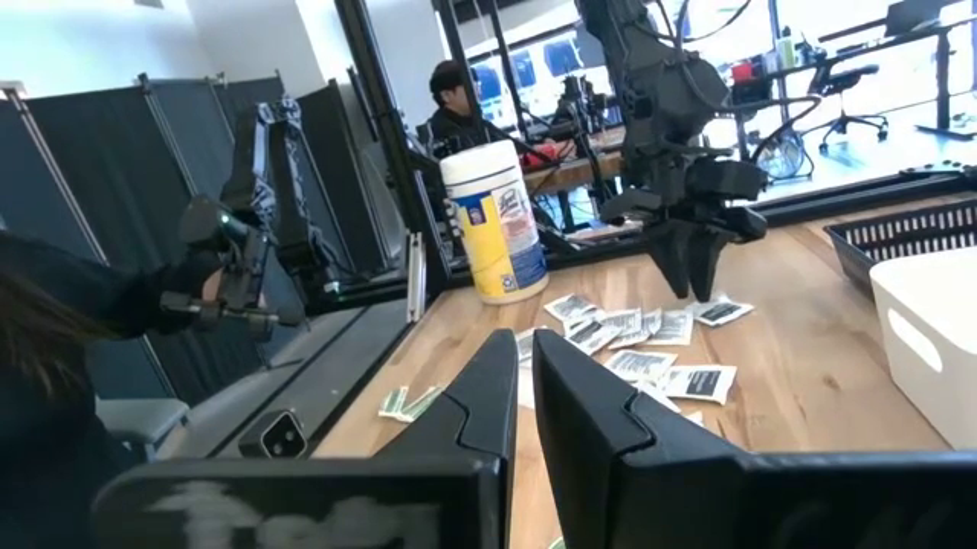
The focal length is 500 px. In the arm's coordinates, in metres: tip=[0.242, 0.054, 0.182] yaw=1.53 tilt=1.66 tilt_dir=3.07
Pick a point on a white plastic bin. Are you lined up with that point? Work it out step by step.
White plastic bin: at (924, 284)
Where the gripper would land, going straight down: below the picture
Error right in the picture ≈ 0.258 m
Error up in the picture ≈ 0.223 m
Picture right, in the arm's axes = (cos(yaw), sin(yaw)) = (cos(1.53), sin(1.53)) = (0.041, 0.999)
Picture up, in the arm's axes = (-sin(yaw), cos(yaw)) = (-0.999, 0.041)
Move = error right × picture right + error up × picture up = 0.258 × (0.041, 0.999) + 0.223 × (-0.999, 0.041) = (-0.212, 0.267) m
New position = tip + move = (0.242, 0.054) + (-0.212, 0.267) = (0.030, 0.321) m
Length of the move = √((-0.212)² + 0.267²) = 0.341 m
Lined up (within 0.02 m)? 0.341 ≥ 0.02, so no
